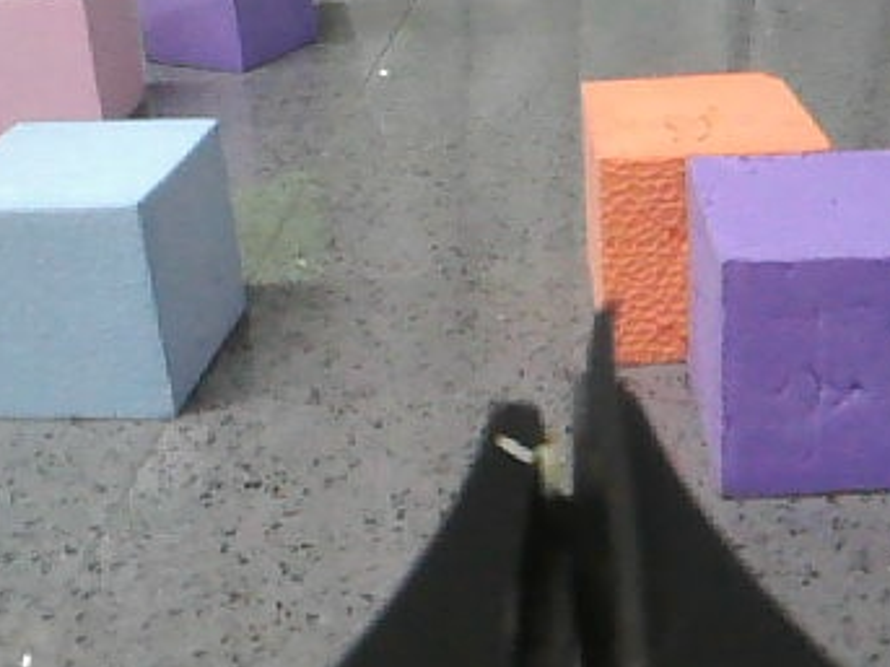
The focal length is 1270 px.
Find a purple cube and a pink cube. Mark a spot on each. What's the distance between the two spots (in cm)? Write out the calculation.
Purple cube: pixel (844, 266), depth ~ 26.5 cm
Pink cube: pixel (37, 40), depth ~ 50.4 cm
Offset across the image ~ 27.0 cm
Depth offset = 50.4 - 26.5 = 23.9 cm
Straight-line distance = sqrt(offset across the image**2 + depth offset**2) = sqrt(27.0**2 + 23.9**2) = 36.1 cm
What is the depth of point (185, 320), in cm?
33.6
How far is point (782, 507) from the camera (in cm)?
28.2
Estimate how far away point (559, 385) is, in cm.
33.4
